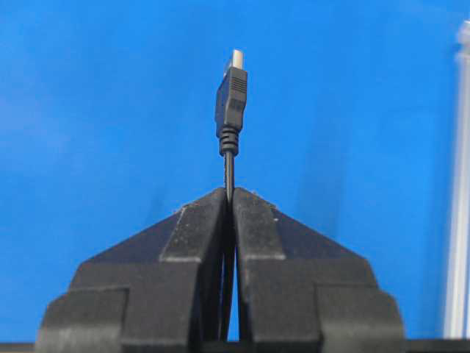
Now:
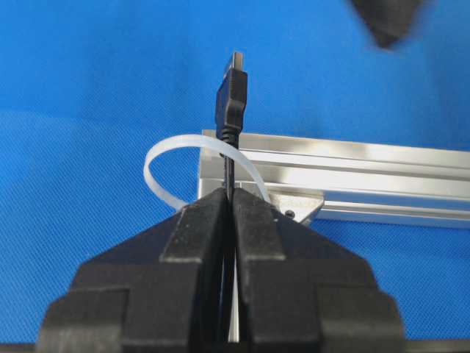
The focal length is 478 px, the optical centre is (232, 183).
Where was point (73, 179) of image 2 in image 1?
[358, 28]
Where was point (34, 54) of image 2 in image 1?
out of view
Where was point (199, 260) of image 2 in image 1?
on the gripper
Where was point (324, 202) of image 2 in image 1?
out of view
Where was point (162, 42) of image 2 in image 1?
out of view
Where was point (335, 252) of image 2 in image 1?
on the gripper
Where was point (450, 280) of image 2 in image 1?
out of view
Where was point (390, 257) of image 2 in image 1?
out of view
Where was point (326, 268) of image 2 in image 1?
on the gripper
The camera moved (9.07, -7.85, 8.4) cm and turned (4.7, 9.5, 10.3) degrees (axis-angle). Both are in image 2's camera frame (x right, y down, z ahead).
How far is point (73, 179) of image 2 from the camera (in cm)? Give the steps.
Match in image 1: (358, 28)
Lens distortion: small
Corrected for the turn = (358, 28) rotated by (-4.7, -9.5, -10.3) degrees = (250, 61)
Parallax in x = 250 - 73 = 177 px
Pixels from centre = 250 - 232 = 18 px
Depth = (focal length × move right - pixels from centre × move ahead) / parallax = (478 × 9.07 - 18 × 8.4) / 177 = (4335.46 - 151.2) / 177 = 4184.26 / 177 = 23.6 cm
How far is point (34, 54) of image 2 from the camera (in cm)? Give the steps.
Match in image 1: out of view, so can't triangulate
Depth by eye ≈ 27.6 cm
